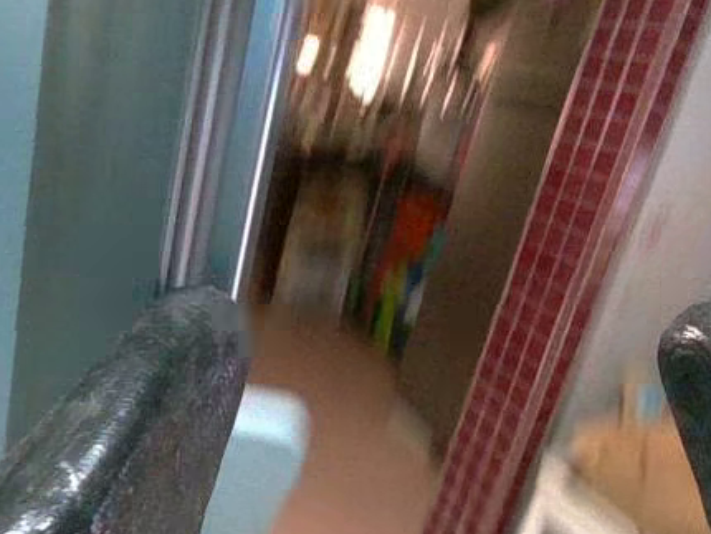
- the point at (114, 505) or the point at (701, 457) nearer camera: The point at (114, 505)
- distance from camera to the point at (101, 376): 0.073m
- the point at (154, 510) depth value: 0.071m
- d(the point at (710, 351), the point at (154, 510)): 0.069m
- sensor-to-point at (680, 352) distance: 0.090m
